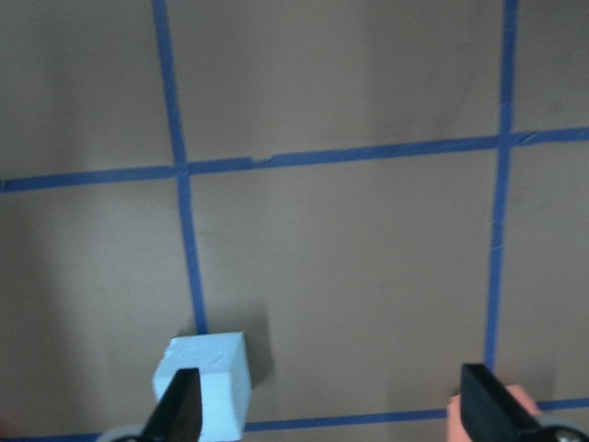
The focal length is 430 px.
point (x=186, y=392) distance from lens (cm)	12.9
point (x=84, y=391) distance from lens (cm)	38.2
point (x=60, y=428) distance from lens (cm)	39.3
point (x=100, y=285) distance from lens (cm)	35.4
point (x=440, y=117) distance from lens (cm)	31.5
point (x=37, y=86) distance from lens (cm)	31.1
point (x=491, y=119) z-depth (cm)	31.5
